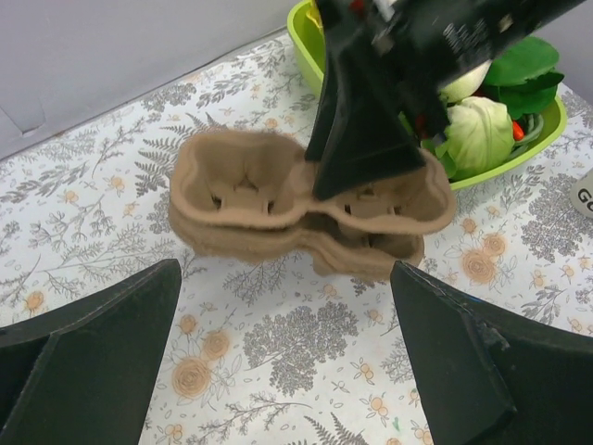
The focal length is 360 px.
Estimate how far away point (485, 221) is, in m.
0.48
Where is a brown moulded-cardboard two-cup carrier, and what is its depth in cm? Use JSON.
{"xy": [215, 190], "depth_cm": 31.0}
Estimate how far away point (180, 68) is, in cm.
55.3
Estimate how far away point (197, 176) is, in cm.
27.8
